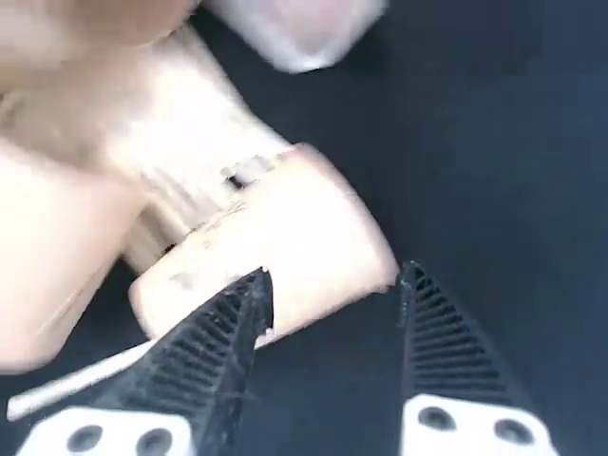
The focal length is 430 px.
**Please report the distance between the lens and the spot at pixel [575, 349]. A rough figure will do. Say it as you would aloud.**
twenty-seven centimetres

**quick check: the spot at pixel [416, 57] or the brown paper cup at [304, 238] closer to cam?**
the brown paper cup at [304, 238]

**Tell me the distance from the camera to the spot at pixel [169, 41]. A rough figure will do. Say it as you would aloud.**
twenty-one centimetres

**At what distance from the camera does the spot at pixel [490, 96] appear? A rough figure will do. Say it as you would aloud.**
twenty-four centimetres

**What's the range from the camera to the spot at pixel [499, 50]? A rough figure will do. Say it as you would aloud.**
twenty-four centimetres

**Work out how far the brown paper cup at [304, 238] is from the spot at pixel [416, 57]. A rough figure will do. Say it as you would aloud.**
thirteen centimetres

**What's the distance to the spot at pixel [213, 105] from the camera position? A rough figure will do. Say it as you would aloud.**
twenty-one centimetres

